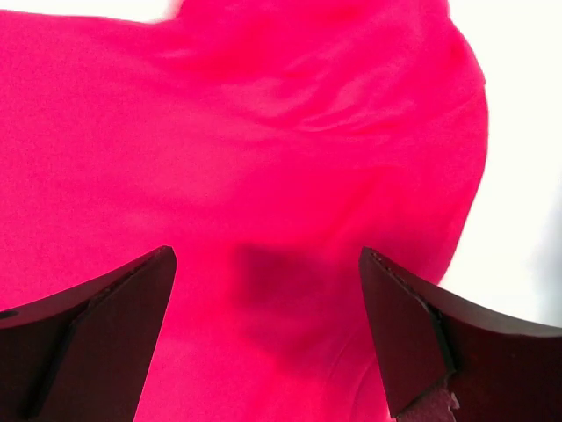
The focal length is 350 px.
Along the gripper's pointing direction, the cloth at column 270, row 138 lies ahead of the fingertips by 83 mm.
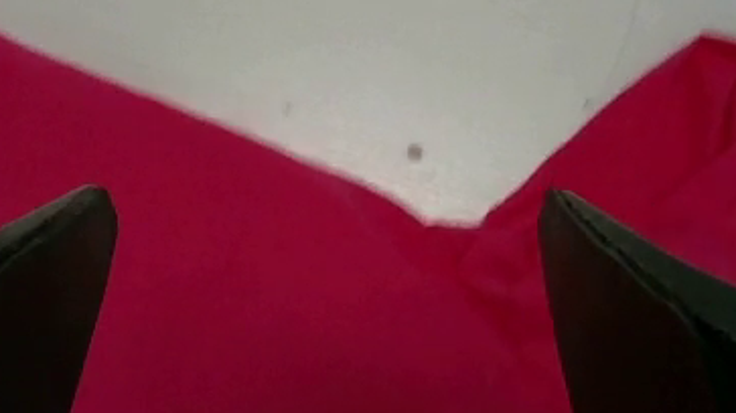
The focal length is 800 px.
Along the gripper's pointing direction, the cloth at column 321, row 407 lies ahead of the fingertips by 19 mm.
